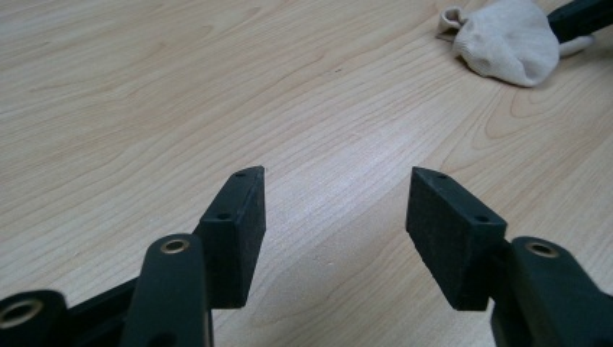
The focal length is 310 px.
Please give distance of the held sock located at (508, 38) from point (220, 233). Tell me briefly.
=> Best guess: 26.4 centimetres.
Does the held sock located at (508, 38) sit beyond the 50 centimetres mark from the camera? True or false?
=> False
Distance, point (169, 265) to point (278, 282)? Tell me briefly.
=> I get 9.1 centimetres.
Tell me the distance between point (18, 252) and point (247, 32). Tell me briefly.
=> Estimated: 21.4 centimetres.
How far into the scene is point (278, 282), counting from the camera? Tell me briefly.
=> Point (278, 282) sits about 14.6 centimetres away.
